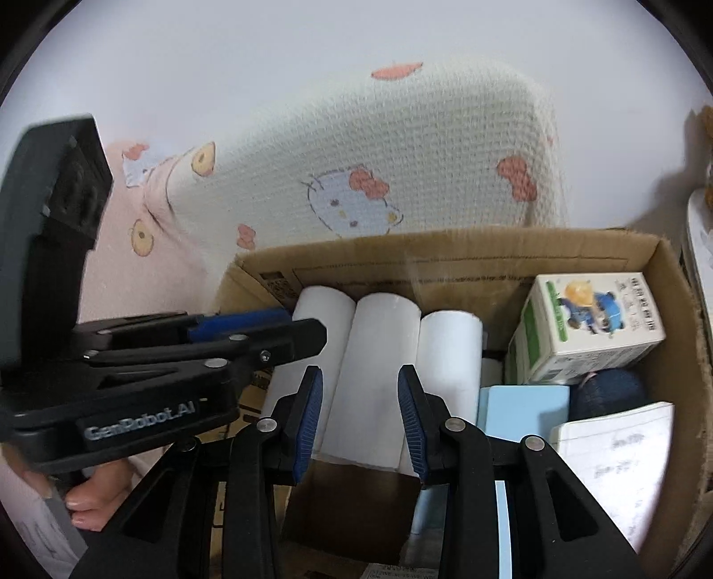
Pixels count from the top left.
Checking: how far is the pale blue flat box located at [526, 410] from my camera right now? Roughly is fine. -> 11 centimetres.
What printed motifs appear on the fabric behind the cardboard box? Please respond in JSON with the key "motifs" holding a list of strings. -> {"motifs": ["white cat face with a bow", "pinkish-red bows", "tan rounded shapes"]}
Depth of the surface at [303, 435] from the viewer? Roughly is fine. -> 8 centimetres.
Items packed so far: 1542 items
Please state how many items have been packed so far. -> 1542 items
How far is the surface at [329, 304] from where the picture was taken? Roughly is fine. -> 17 centimetres.
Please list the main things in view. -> Gripper, cardboard box, white rolls, small boxes, patterned fabric, hand
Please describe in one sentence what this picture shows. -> A black gripper is positioned over an open container holding several white cylinders and smaller packages, with a patterned cloth and a pale wall in the background.
